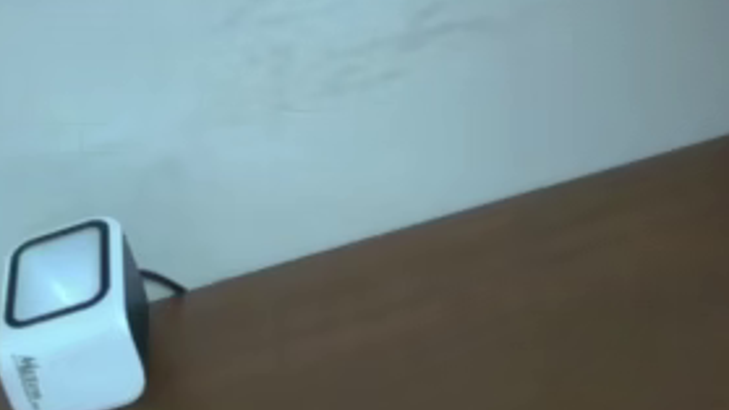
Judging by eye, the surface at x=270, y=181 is 0.624m from the camera.
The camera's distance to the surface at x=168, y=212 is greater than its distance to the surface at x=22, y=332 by 0.125m.
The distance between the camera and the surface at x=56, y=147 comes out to 0.595m.
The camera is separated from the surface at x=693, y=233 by 0.541m.
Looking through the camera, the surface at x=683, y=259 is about 0.520m away.
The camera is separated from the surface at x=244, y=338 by 0.555m.
